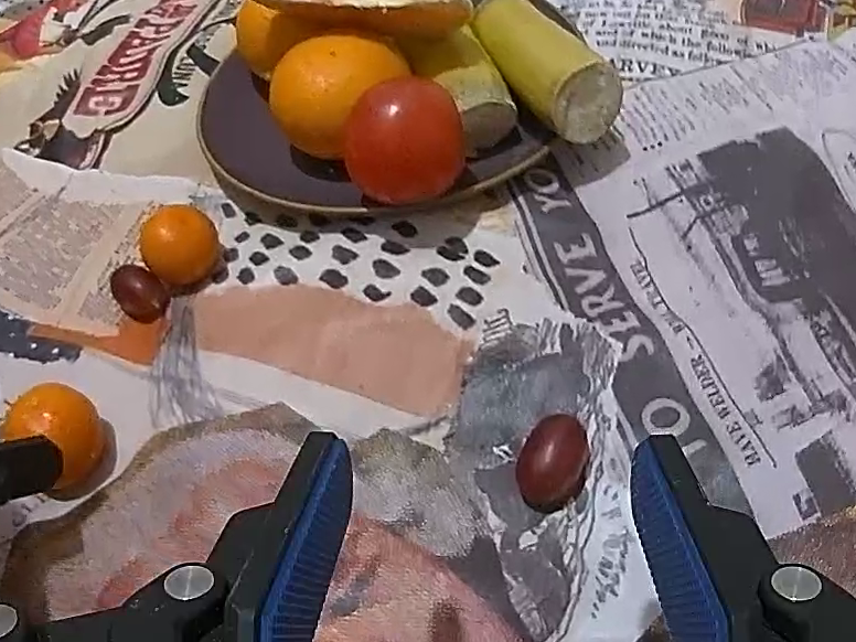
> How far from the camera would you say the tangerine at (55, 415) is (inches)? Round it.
8 inches
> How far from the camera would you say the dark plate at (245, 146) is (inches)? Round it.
12 inches
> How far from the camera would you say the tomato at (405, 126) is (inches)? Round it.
9 inches
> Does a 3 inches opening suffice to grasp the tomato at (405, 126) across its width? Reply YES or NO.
YES
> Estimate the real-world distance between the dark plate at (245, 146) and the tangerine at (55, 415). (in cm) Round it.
16 centimeters
